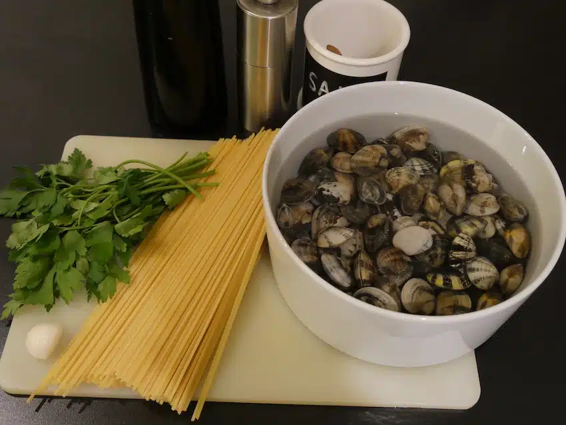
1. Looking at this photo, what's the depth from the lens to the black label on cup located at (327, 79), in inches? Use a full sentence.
In this image, the depth of the black label on cup located at (327, 79) is roughly 27.2 inches.
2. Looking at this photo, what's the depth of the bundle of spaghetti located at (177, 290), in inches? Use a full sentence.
In this image, the depth of the bundle of spaghetti located at (177, 290) is roughly 24.9 inches.
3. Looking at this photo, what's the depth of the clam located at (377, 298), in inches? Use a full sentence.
In this image, the depth of the clam located at (377, 298) is roughly 22.9 inches.
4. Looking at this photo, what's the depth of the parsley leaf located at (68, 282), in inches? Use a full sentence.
In this image, the depth of the parsley leaf located at (68, 282) is roughly 24.8 inches.
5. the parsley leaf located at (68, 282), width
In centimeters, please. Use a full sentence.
Width-wise, the parsley leaf located at (68, 282) comes in at 2.7 centimeters.
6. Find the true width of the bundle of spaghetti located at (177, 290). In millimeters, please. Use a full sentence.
Width-wise, the bundle of spaghetti located at (177, 290) comes in at 93 millimeters.
